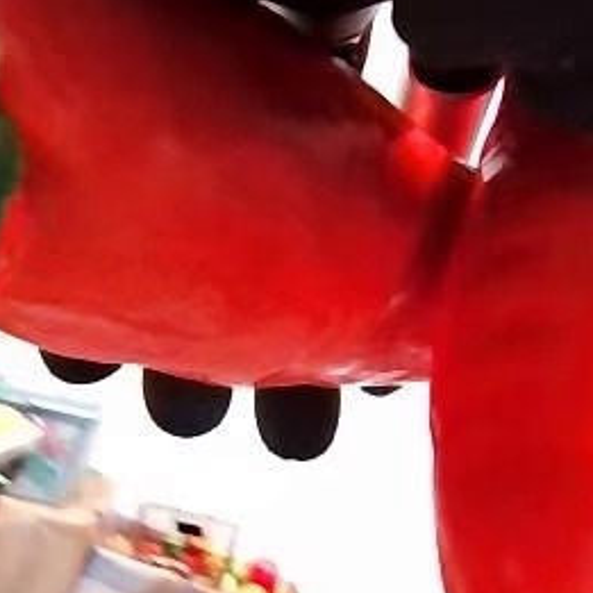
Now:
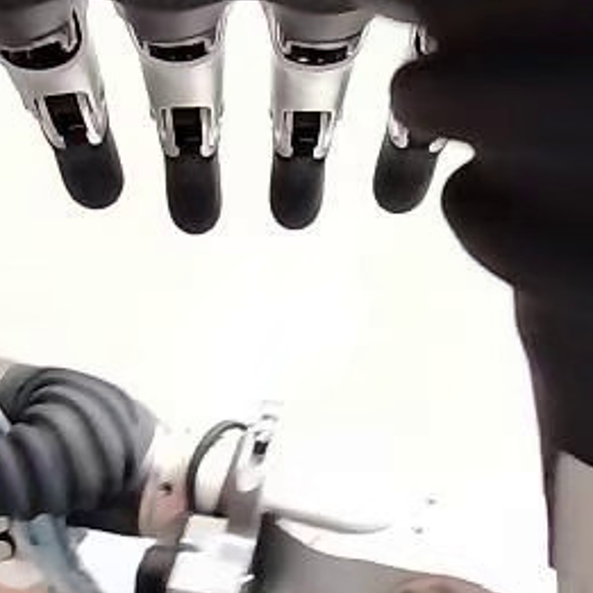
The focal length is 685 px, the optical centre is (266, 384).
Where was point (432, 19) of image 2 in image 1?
moved
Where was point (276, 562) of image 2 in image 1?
moved
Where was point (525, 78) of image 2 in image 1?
moved
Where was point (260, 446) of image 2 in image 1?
moved
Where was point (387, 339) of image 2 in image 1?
hidden
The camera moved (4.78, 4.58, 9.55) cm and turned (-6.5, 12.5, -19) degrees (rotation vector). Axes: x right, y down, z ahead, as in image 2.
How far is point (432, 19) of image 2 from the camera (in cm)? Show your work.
In image 1: it moved, so can't triangulate
Depth ~ 6.6 cm
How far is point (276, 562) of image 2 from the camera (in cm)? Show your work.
In image 1: it moved, so can't triangulate
Depth ~ 24.4 cm
